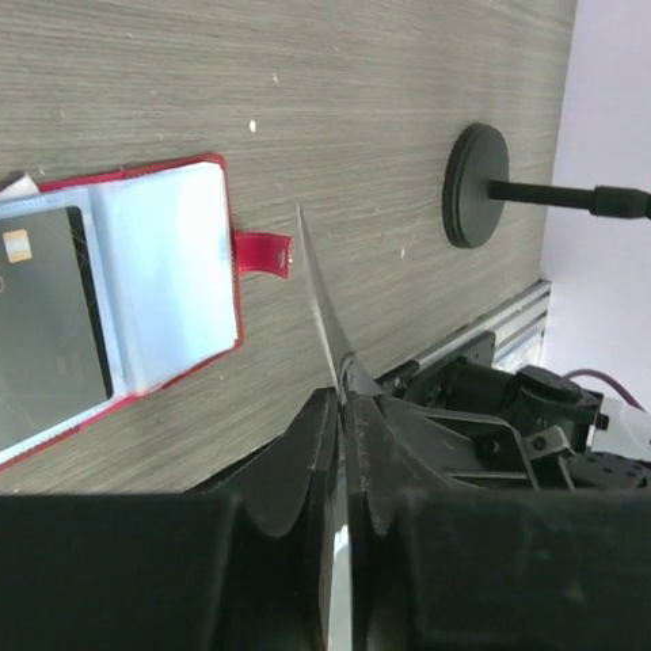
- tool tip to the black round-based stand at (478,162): 39.8 cm
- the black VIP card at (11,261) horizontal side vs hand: left
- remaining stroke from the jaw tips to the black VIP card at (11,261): 7.1 cm
